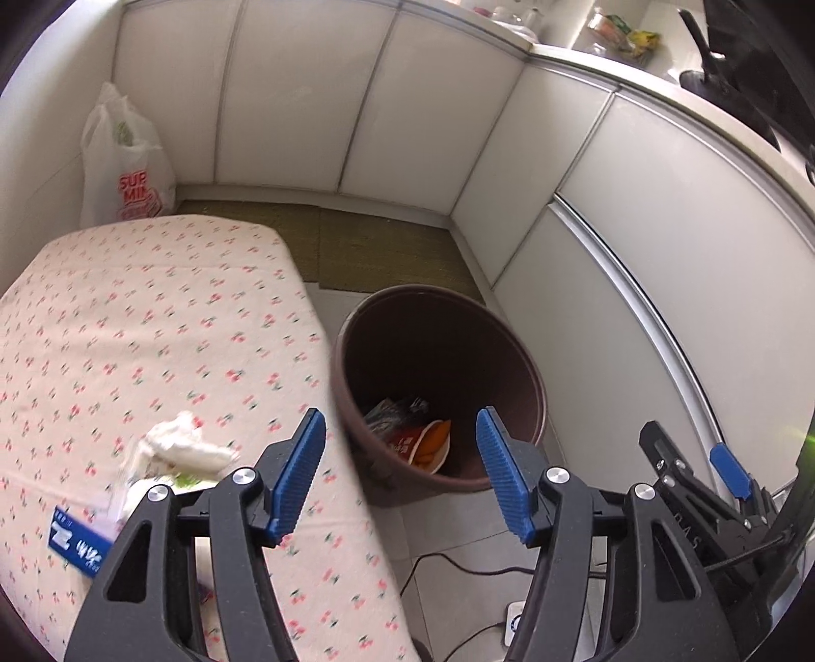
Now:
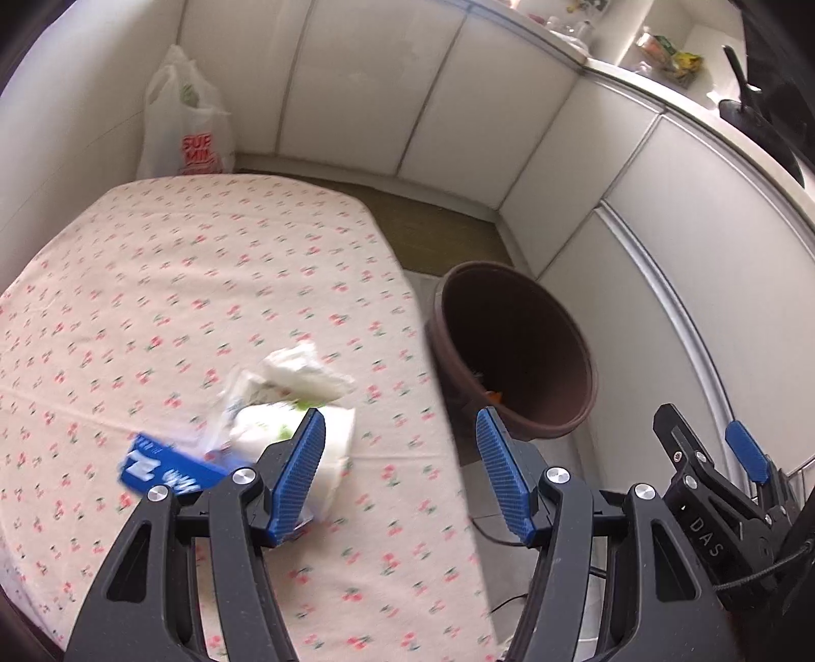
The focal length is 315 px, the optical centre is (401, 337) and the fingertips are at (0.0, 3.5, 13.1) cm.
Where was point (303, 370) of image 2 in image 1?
[174, 448]
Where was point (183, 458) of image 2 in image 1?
[89, 531]
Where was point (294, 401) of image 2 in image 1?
[176, 475]
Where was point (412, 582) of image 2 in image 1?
[323, 648]
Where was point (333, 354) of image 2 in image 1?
[227, 416]
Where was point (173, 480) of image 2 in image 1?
[84, 550]
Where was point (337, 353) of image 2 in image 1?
[231, 414]
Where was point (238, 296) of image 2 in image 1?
[142, 357]
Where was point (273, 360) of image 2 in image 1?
[154, 435]
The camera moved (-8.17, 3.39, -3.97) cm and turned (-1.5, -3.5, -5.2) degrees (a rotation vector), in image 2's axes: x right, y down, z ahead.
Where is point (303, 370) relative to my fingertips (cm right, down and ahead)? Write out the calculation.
Match in image 1: (174, 448)
Lens distortion: too large to triangulate
Depth by eye: about 21.9 cm
Right of the camera: about -7.1 cm
Down from the camera: about 2.4 cm
Offset = (right, down, depth) - fingertips = (-7.1, 2.4, 21.9) - (0.0, 3.5, 13.1) = (-7.1, -1.1, 8.8) cm
Is that point where the fingertips would close? no
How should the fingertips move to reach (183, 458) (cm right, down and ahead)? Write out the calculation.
Match in image 1: (89, 531)
Lens distortion: too large to triangulate
Depth by eye: about 15.0 cm
Right of the camera: about -13.6 cm
Down from the camera: about 7.5 cm
Offset = (right, down, depth) - fingertips = (-13.6, 7.5, 15.0) - (0.0, 3.5, 13.1) = (-13.6, 4.0, 1.9) cm
Is that point where the fingertips would close? no
